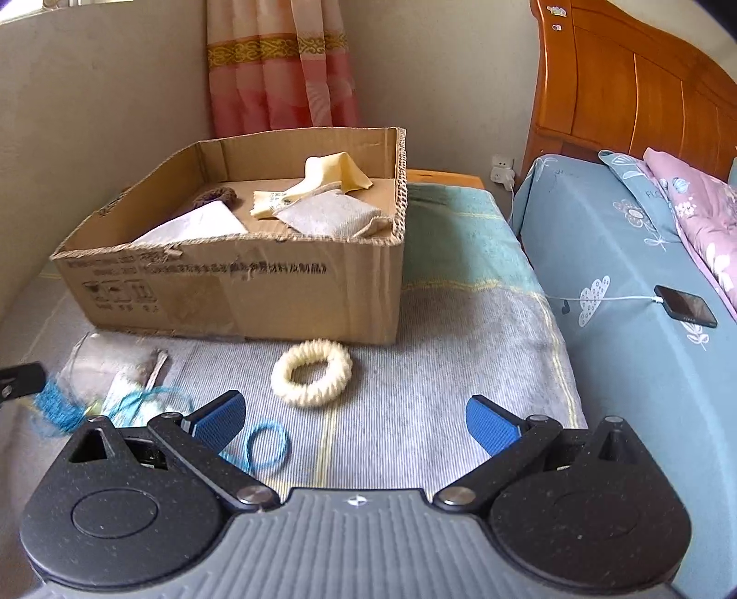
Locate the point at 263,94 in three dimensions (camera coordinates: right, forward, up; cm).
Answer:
(-22.6, 67.4, 52.9)

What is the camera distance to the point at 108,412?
0.158 meters

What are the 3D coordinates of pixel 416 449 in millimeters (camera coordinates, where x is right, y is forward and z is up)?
(31, 168, -69)

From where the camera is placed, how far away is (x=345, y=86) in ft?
2.581

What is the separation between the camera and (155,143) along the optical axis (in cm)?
53.0

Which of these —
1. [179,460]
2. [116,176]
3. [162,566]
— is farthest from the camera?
[116,176]

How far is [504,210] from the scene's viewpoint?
1.219 metres

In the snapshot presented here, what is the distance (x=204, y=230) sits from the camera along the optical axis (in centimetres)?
27.5

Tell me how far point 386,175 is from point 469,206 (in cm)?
10.1

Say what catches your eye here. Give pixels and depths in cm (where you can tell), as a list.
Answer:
- wooden headboard [621, 92]
- cream scrunchie [312, 372]: 20.3 cm
- curtain [276, 69]: 62.8 cm
- phone [685, 307]
- blue-sheeted bed [635, 286]: 45.6 cm
- cardboard box [240, 295]: 18.7 cm

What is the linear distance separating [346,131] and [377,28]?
88.0 centimetres

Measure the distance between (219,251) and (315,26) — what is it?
0.785 m

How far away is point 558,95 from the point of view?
0.742m

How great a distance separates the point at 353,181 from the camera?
1.100ft

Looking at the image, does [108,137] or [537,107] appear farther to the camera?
[537,107]

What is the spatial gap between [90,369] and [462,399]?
0.246m

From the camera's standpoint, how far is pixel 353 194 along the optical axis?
1.106 feet

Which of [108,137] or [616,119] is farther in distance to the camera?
[616,119]
